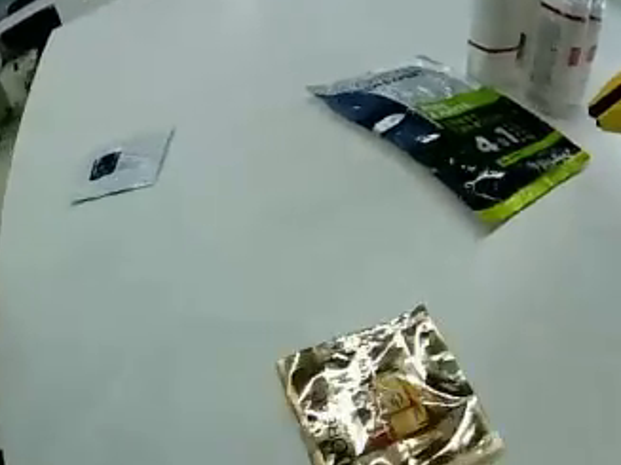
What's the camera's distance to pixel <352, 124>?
I'd estimate 23.8 cm.
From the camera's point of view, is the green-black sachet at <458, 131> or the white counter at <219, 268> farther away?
The more distant is the green-black sachet.
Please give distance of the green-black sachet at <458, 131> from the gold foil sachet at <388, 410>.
Close to 16.6 cm.
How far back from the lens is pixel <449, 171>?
Looks like 19.8 cm.
